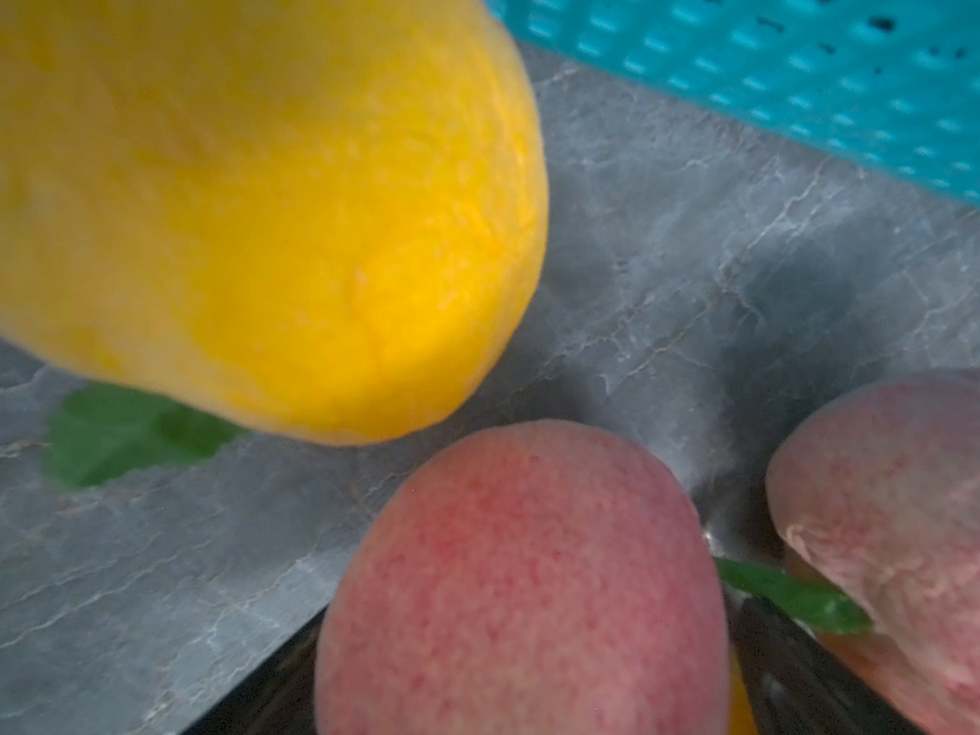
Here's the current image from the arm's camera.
Prompt: Say how far the tool tip is from the pink peach near 520,570. Roughly is fine. Use a full sentence.
Response: Measured from the fingertips, the pink peach near 520,570 is 0.05 m away.

